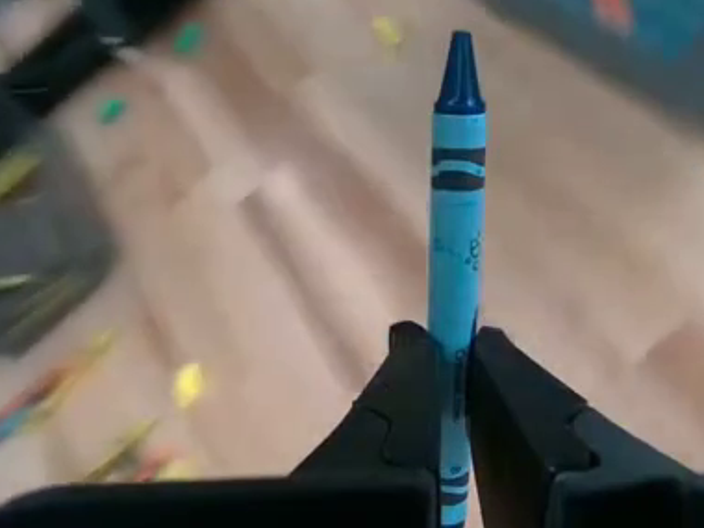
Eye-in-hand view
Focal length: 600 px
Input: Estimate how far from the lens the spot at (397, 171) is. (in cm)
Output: It's roughly 39 cm from the lens.
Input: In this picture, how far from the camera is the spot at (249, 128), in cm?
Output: That's 45 cm.
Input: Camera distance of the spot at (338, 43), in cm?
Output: The spot at (338, 43) sits about 44 cm away.
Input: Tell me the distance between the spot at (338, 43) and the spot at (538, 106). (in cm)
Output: approx 17 cm
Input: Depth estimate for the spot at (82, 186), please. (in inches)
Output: Estimated at 20 in.
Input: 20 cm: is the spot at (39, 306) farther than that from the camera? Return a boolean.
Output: true
